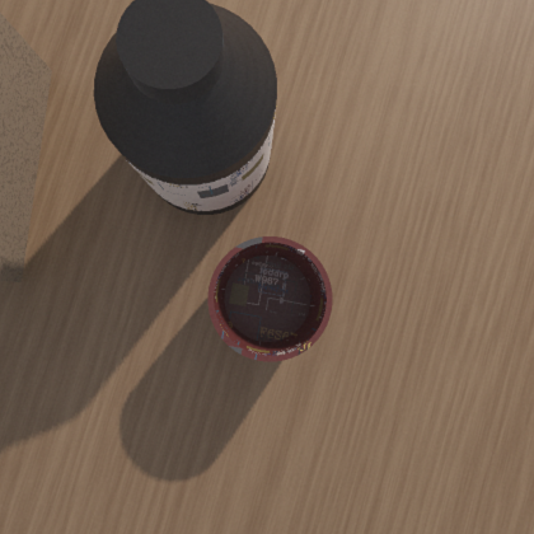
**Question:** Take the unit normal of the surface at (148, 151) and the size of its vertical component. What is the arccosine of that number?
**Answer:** 54 degrees

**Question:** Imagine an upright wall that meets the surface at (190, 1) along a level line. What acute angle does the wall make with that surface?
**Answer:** 90 degrees

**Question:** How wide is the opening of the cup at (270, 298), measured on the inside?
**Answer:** 45 millimetres

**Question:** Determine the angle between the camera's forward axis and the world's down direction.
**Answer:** 3 degrees

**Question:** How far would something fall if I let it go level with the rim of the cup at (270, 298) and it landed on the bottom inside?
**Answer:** 45 millimetres

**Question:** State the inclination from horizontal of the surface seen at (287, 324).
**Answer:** 1 degree

